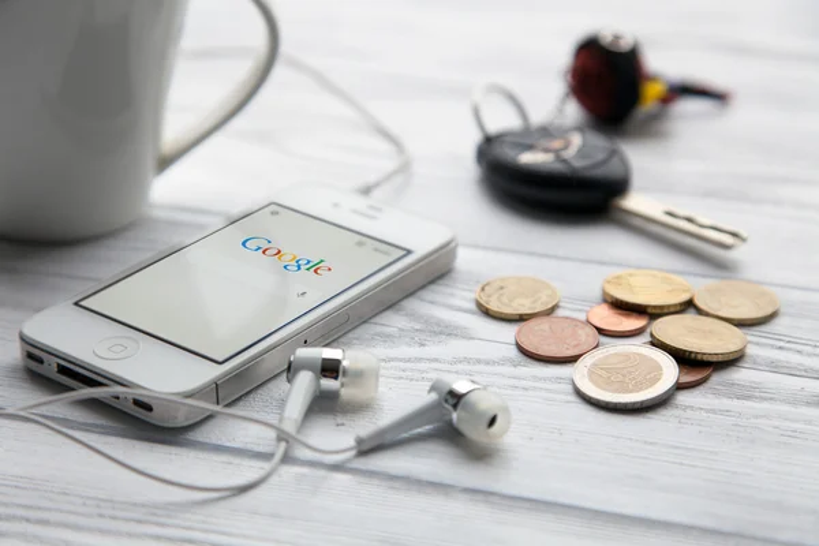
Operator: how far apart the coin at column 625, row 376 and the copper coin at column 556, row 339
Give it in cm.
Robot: 2.4 cm.
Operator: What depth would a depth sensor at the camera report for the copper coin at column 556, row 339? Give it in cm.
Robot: 40.7 cm.
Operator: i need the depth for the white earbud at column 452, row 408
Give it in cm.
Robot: 37.0 cm.
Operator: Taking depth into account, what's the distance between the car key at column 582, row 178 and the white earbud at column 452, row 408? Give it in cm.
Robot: 12.0 cm.
